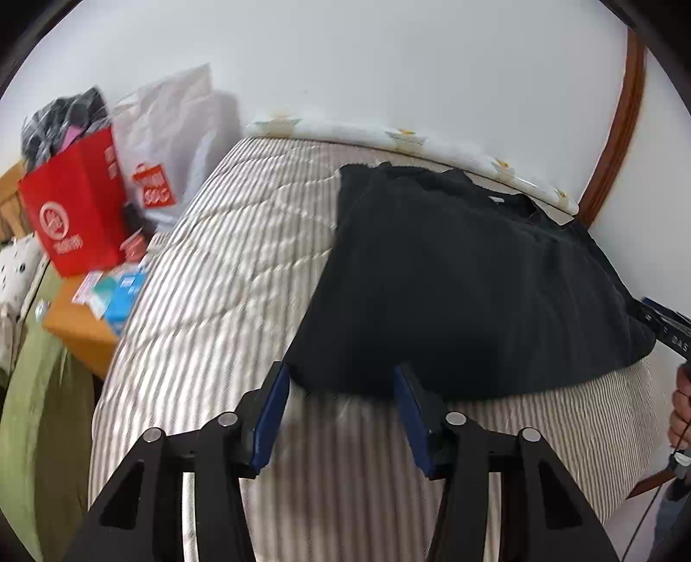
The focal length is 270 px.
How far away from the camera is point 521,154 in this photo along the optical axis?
47.7 centimetres

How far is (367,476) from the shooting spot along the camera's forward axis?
0.124 meters

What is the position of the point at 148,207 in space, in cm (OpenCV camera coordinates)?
(-37.7, -18.2, 39.7)

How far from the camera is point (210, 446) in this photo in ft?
0.202

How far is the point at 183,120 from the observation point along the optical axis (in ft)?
1.034

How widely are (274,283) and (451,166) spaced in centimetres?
47.0

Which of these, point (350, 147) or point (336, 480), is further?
point (350, 147)

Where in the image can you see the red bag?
[74,208]

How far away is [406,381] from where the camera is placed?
9.9 cm

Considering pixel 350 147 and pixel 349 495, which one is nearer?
pixel 349 495

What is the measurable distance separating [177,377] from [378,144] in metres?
0.485

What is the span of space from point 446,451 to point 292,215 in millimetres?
256

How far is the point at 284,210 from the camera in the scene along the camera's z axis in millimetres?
271

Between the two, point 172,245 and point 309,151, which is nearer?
point 172,245

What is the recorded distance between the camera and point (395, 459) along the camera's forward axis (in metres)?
0.132

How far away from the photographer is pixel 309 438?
135mm

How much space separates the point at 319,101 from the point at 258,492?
56.8 cm

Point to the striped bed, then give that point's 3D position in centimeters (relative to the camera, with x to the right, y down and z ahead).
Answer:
[207,268], at (-11.3, -2.7, 20.4)

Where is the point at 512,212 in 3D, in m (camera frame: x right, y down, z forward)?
(0.292, -0.150, 0.367)
